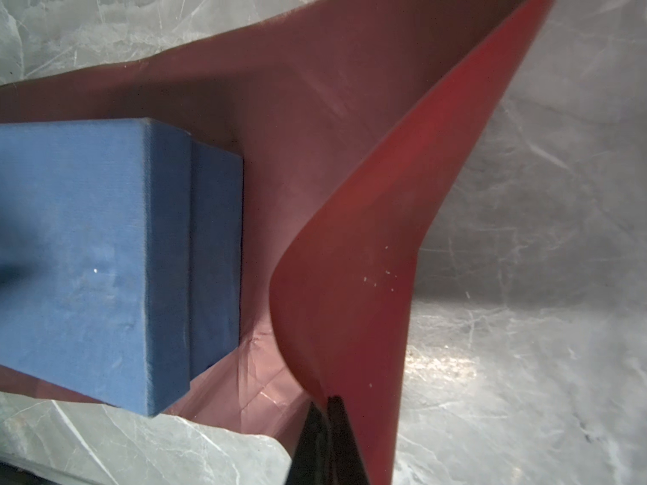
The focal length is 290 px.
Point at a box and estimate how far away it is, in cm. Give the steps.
Position in the image: (74, 257)
Edges: (104, 120), (115, 406)
Span in the image = sqrt((115 - 104)**2 + (406 - 120)**2) = 286 px
Physical span ~ 12.7 cm
Depth = focal length * physical span / span in the image = 290 * 12.7 / 286 = 12.9 cm
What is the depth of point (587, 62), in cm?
13.2
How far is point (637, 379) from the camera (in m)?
0.137
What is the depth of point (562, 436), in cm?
14.9
